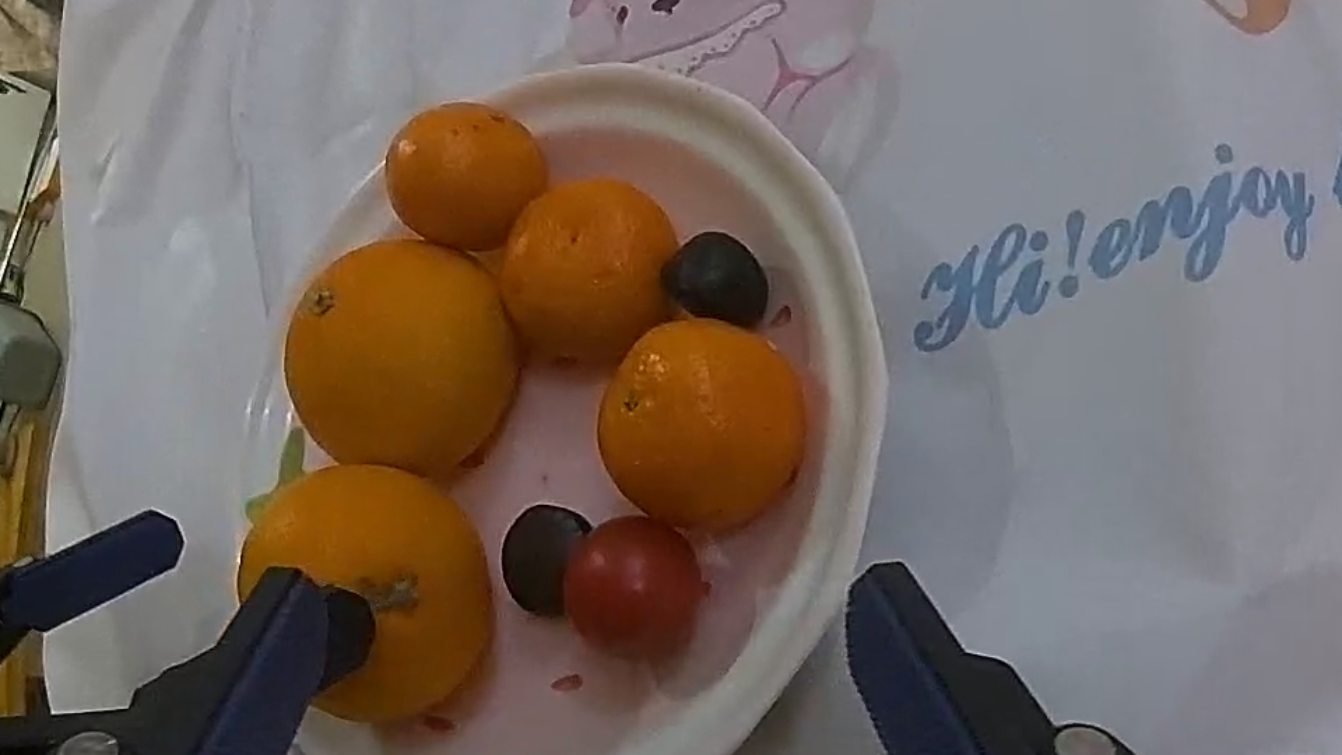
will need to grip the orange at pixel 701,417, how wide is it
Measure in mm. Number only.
42

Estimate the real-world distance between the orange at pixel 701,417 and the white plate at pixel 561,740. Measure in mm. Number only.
83

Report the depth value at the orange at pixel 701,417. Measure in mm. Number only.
163

